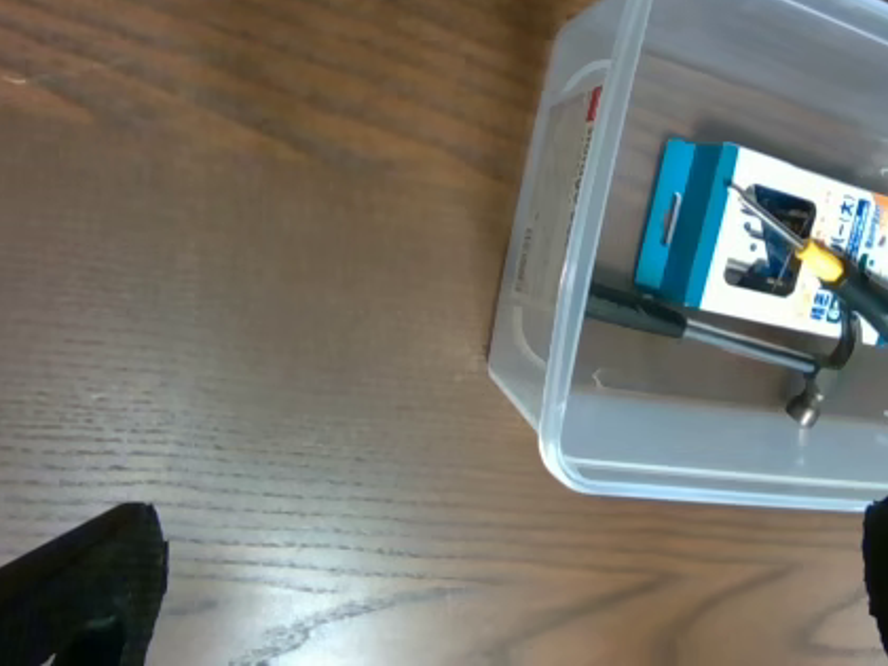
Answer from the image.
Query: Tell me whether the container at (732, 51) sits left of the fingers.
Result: No
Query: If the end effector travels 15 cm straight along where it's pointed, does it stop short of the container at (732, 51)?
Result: Yes
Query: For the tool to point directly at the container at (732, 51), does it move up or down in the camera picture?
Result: Up
